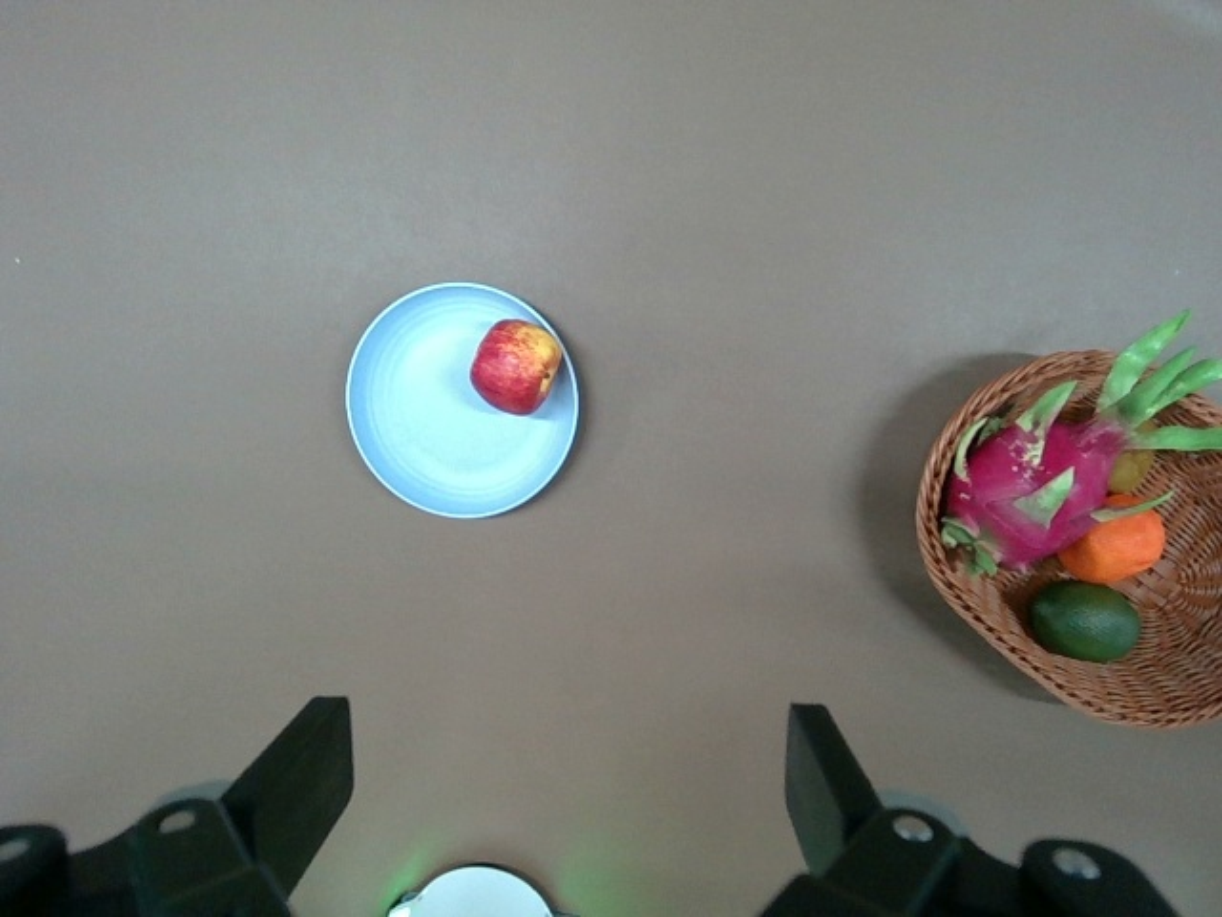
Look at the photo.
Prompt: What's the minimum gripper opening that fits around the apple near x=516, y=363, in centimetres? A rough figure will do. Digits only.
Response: 6

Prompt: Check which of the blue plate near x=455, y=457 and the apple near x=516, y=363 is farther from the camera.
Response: blue plate

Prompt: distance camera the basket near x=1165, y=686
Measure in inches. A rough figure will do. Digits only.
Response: 24

